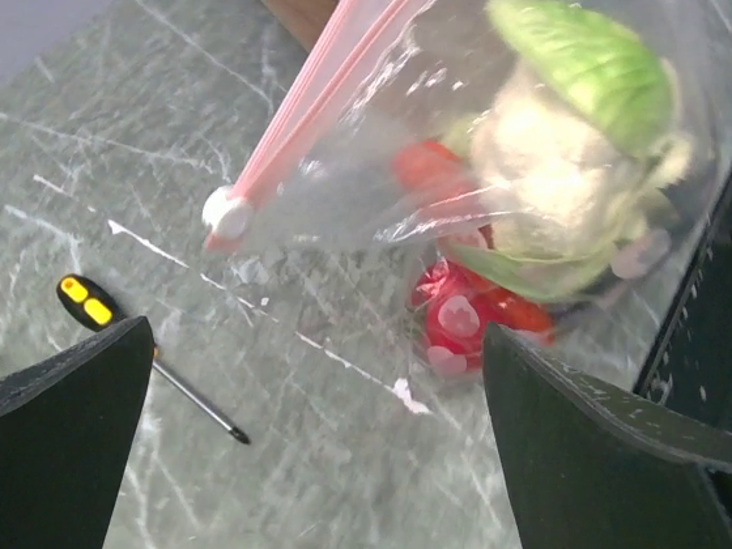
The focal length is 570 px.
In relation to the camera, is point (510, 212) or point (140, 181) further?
point (140, 181)

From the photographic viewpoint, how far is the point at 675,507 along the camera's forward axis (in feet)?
0.215

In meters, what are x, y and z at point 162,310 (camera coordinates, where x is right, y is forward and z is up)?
(-0.160, 0.436, -0.028)

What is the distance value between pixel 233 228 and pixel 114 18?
24.12 inches

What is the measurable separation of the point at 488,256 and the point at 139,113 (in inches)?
17.91

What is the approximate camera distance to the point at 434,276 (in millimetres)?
359

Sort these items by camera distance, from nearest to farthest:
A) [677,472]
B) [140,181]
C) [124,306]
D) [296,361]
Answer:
[677,472] → [296,361] → [124,306] → [140,181]

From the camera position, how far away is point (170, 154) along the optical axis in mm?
531

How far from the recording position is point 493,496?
1.144ft

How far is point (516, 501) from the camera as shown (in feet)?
0.400

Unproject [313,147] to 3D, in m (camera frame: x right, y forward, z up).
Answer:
(-0.019, 0.198, 0.045)

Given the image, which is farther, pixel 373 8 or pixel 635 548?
pixel 373 8

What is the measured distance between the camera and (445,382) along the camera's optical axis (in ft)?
1.278

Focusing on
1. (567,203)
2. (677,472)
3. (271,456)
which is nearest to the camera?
(677,472)

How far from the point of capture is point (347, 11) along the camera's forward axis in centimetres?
19.5

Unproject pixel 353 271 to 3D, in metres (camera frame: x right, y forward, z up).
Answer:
(-0.010, 0.444, 0.003)

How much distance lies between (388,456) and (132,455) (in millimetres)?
173

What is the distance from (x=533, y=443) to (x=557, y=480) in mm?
12

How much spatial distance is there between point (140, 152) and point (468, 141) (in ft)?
1.330

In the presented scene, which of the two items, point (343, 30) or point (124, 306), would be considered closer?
point (343, 30)

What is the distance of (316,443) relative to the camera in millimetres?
373

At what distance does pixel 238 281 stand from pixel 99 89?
31.6 cm

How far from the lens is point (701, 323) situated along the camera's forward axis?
0.397 metres
